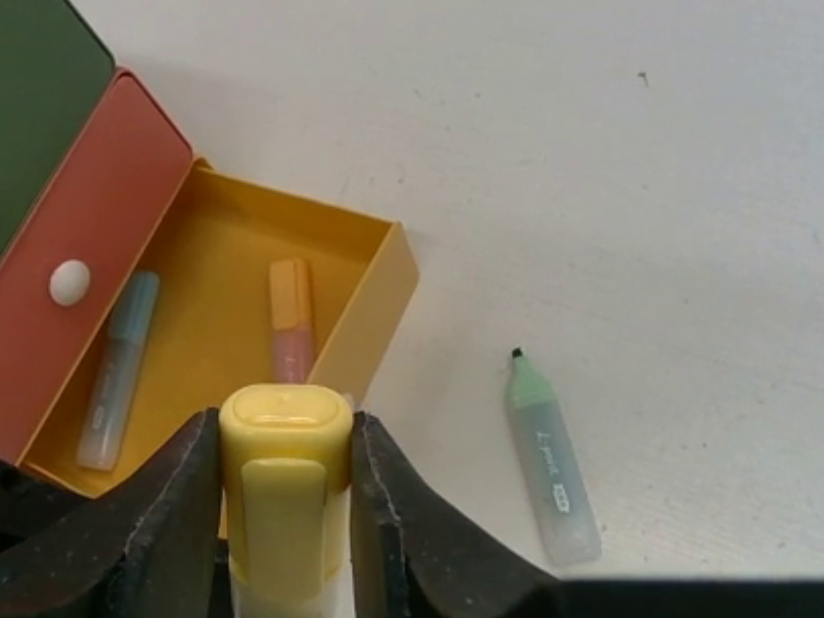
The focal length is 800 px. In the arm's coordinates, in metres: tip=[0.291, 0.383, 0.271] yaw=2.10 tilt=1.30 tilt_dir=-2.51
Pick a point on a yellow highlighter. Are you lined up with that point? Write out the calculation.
Yellow highlighter: pixel (286, 436)
Going straight down, the gripper lands at: (287, 436)
Gap right in the image ≈ 0.006 m
Gap up in the image ≈ -0.004 m
Image right, in the arm's axes = (cos(yaw), sin(yaw)) = (cos(2.10), sin(2.10)) = (-0.505, 0.863)
Image up, in the arm's axes = (-sin(yaw), cos(yaw)) = (-0.863, -0.505)
Move = gap right × image right + gap up × image up = 0.006 × (-0.505, 0.863) + (-0.004) × (-0.863, -0.505) = (0.000, 0.007) m
Target = tip + move = (0.291, 0.383) + (0.000, 0.007) = (0.291, 0.390) m
Distance to move = √(0.000² + 0.007²) = 0.007 m
Lined up (within 0.02 m)? 0.007 < 0.02, so yes
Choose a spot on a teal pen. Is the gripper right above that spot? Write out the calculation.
Teal pen: pixel (565, 517)
Going straight down, the gripper lands at: (287, 436)
Gap right in the image ≈ 0.036 m
Gap up in the image ≈ 0.024 m (measured in the arm's xy plane; from this camera angle, the point appears below the landing spot)
Image right, in the arm's axes = (cos(yaw), sin(yaw)) = (cos(2.10), sin(2.10)) = (-0.505, 0.863)
Image up, in the arm's axes = (-sin(yaw), cos(yaw)) = (-0.863, -0.505)
Move = gap right × image right + gap up × image up = 0.036 × (-0.505, 0.863) + 0.024 × (-0.863, -0.505) = (-0.039, 0.019) m
Target = tip + move = (0.291, 0.383) + (-0.039, 0.019) = (0.252, 0.402) m
Distance to move = √((-0.039)² + 0.019²) = 0.043 m
Lined up (within 0.02 m)? 0.043 ≥ 0.02, so no
